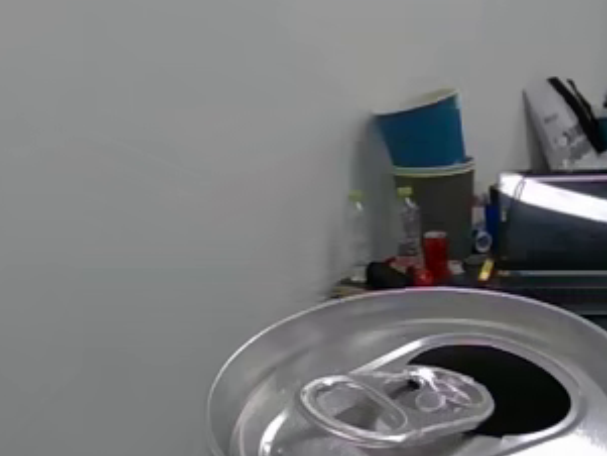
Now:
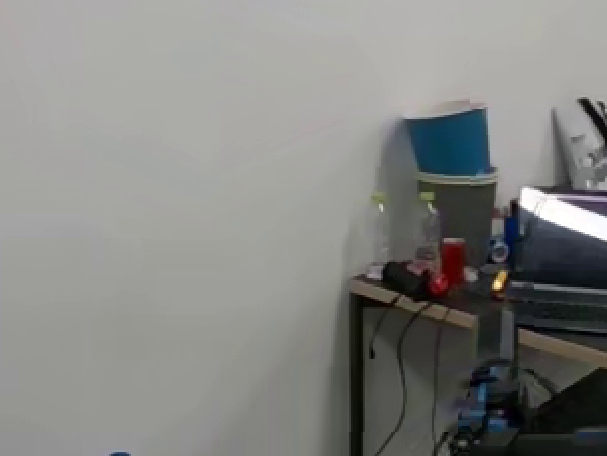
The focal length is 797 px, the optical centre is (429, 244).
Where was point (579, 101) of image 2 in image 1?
[549, 81]
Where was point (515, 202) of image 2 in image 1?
[494, 189]
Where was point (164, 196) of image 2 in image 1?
[133, 217]
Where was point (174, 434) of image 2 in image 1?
out of view
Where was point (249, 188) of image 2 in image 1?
[221, 200]
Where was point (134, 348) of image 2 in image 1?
[117, 376]
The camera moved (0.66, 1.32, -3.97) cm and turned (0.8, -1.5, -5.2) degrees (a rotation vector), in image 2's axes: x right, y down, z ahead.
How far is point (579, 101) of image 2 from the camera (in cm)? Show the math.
Match in image 1: (549, 81)
Lens distortion: small
With the camera's turn undone = (549, 81) rotated by (-0.8, 1.5, 5.2) degrees = (584, 104)
Parallax in x = 584 - 579 = 5 px, too small to triangulate
Depth by eye ~ 251.4 cm
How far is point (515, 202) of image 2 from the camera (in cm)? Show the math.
Match in image 1: (494, 189)
Lens distortion: small
With the camera's turn undone = (494, 189) rotated by (-0.8, 1.5, 5.2) degrees = (519, 207)
Parallax in y = 207 - 202 = 5 px, too small to triangulate
Depth by eye ~ 197.5 cm
